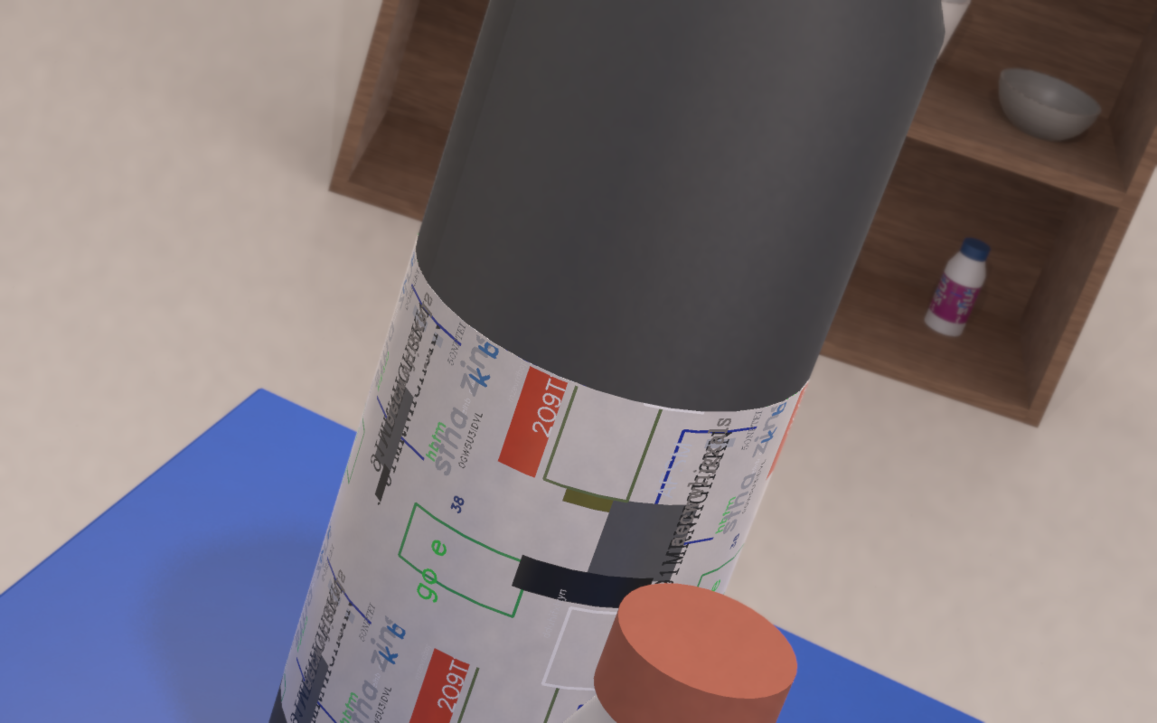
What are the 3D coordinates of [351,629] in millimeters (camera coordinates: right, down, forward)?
(-49, 57, 523)

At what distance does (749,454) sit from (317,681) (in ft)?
0.364

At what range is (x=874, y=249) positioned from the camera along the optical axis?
2.711 metres

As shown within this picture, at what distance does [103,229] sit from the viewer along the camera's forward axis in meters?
2.288

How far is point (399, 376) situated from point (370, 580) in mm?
45

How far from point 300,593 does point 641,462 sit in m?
0.206

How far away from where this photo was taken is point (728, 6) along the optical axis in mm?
443

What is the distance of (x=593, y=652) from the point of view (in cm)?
50.7

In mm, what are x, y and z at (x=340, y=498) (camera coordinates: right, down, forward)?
(-52, 30, 533)

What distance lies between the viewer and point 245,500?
2.292 feet

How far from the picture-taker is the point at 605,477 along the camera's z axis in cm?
48.6

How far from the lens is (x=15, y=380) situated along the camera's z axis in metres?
2.005

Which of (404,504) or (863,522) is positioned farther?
(863,522)

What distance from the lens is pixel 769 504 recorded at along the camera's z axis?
2.213 meters

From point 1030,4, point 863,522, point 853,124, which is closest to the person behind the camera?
point 853,124

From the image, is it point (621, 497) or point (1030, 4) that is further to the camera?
point (1030, 4)

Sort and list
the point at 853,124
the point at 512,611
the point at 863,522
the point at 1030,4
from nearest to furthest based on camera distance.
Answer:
1. the point at 853,124
2. the point at 512,611
3. the point at 863,522
4. the point at 1030,4

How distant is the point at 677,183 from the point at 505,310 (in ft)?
0.149

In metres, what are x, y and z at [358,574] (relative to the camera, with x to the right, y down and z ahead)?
(-0.047, 0.045, 0.519)

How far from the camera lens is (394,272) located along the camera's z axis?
94.30 inches

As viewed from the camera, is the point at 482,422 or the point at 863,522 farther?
the point at 863,522

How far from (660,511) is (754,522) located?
1691mm
